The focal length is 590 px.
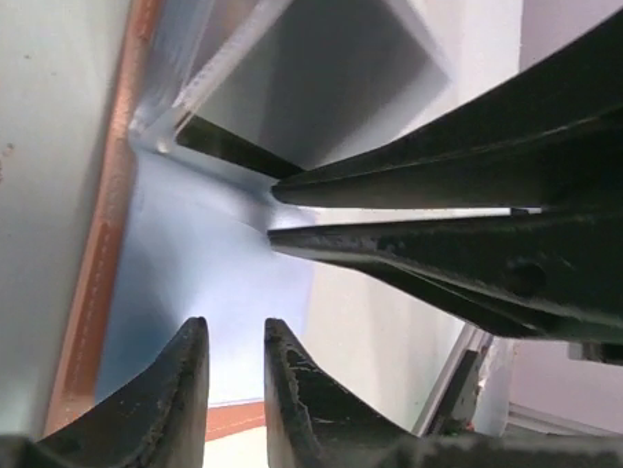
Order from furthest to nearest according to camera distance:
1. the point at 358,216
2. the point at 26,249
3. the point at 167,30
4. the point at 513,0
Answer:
the point at 513,0 → the point at 358,216 → the point at 167,30 → the point at 26,249

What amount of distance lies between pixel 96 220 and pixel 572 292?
0.098m

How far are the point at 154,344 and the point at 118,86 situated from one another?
0.211 feet

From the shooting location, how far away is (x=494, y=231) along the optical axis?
0.130m

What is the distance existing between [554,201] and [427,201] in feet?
0.105

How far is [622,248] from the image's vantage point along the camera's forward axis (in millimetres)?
106

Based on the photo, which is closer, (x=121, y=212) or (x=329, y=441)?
(x=329, y=441)

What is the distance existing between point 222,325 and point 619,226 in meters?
0.105

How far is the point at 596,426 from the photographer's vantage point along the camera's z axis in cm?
72.7

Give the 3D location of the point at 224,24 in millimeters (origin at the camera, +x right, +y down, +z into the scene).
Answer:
(-23, -54, 151)

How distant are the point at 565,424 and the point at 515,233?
0.707 metres

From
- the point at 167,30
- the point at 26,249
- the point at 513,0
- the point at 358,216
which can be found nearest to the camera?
the point at 26,249

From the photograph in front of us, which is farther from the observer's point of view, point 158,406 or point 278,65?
point 278,65

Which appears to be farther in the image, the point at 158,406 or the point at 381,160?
the point at 381,160

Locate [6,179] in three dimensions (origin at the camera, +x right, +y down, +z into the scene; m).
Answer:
(-0.059, -0.011, 0.109)

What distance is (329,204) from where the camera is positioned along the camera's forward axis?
17.8cm

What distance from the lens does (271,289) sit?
189 millimetres

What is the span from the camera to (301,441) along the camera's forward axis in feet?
0.239

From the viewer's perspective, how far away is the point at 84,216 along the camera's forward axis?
12.7 cm

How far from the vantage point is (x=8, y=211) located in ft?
0.362

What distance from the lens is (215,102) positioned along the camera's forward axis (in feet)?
0.468

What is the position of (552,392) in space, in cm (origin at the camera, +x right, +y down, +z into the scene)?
(29.0, 19.4, 74.8)

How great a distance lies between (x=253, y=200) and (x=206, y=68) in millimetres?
45
